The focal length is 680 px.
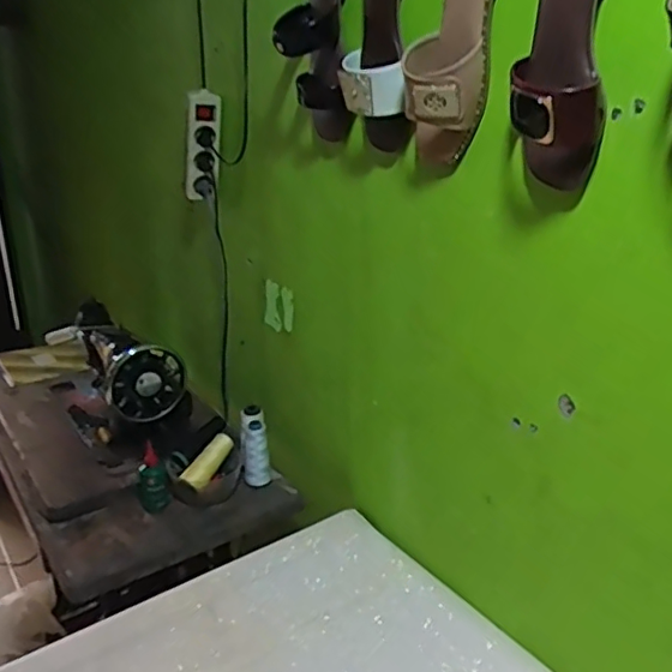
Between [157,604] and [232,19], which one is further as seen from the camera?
[232,19]

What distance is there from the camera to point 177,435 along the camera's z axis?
48.70 inches

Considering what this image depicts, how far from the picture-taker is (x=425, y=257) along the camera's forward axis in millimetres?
844

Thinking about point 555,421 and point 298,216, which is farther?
point 298,216

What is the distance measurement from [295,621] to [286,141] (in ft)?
2.184

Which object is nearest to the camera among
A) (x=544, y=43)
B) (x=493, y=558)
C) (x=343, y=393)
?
(x=544, y=43)

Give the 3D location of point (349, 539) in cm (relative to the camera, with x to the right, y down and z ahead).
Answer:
(2.1, 30.8, 102.6)

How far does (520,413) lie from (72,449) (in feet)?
2.723

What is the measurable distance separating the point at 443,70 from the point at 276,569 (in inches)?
27.15

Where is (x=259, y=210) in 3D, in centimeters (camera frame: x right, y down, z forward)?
(-12.7, -20.9, 113.0)

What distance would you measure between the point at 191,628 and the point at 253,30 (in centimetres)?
77.8

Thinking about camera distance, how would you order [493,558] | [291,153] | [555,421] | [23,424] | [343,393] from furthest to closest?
[23,424] → [343,393] → [291,153] → [493,558] → [555,421]

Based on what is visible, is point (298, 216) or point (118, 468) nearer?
point (298, 216)

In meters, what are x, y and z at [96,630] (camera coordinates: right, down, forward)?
(-0.297, 0.365, 0.839)

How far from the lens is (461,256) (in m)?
0.790

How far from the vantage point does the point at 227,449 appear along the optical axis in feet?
3.745

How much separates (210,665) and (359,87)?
2.262ft

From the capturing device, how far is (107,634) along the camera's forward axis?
0.836 meters

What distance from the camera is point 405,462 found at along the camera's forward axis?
1004 millimetres

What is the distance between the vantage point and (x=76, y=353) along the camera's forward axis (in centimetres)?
156.9

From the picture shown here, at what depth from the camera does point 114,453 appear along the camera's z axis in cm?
119.1

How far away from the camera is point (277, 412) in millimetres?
1246

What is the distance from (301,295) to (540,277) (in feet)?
1.649
